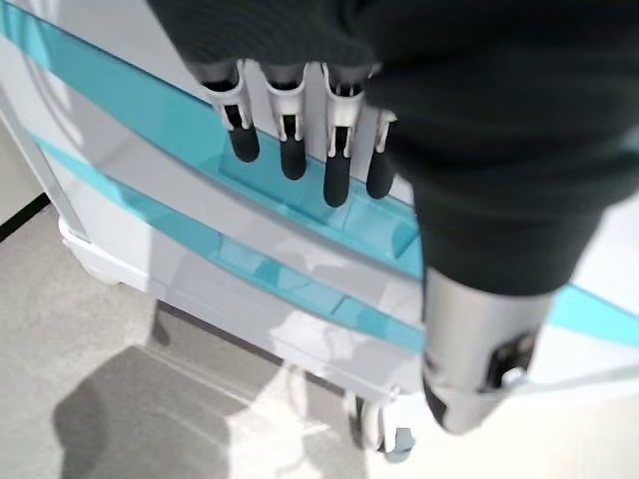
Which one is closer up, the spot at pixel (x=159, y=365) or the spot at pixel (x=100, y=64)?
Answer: spot at pixel (x=100, y=64)
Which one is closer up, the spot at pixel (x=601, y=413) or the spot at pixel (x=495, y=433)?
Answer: spot at pixel (x=495, y=433)
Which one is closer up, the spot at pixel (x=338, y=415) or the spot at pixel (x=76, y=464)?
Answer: spot at pixel (x=76, y=464)
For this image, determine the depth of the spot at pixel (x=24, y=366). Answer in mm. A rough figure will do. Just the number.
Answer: 464
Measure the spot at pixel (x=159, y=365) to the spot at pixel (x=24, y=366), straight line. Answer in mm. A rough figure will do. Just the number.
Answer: 189
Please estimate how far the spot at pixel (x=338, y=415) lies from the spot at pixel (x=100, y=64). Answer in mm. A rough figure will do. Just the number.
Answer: 556
